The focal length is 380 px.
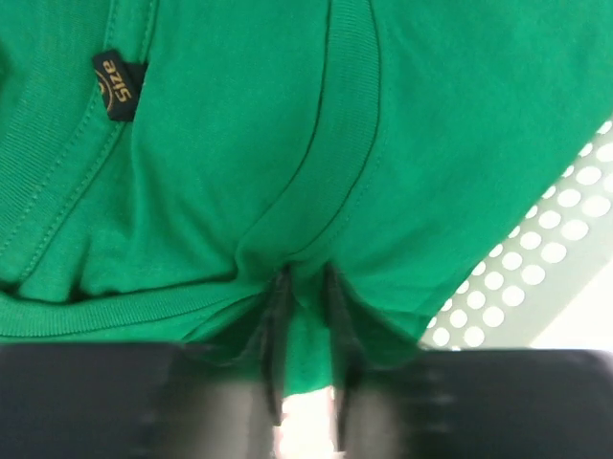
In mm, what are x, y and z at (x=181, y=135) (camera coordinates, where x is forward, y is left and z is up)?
(109, 38, 28)

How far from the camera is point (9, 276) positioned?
0.11m

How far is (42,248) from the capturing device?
0.11 meters

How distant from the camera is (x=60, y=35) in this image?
9.6 cm

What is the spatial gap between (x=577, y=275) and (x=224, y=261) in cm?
12.9

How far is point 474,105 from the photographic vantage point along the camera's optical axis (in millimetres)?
125

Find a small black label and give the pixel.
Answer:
[120,84]

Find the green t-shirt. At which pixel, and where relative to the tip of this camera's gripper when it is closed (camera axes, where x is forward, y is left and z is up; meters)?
[239,143], offset (-0.037, 0.020, 0.045)

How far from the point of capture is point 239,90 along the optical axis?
0.354ft

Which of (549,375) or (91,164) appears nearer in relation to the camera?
(549,375)

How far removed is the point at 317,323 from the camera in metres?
0.14

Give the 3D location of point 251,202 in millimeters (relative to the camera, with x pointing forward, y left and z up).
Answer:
(121, 19, 9)

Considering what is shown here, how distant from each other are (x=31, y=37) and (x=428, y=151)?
11.8 centimetres

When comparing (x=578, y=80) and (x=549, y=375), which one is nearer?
(x=549, y=375)

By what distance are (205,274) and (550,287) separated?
0.13 meters

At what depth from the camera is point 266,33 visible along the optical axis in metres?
0.10

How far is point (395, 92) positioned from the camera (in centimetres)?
11.8

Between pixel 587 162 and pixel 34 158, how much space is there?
7.55 inches

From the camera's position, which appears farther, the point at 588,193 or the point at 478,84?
the point at 588,193
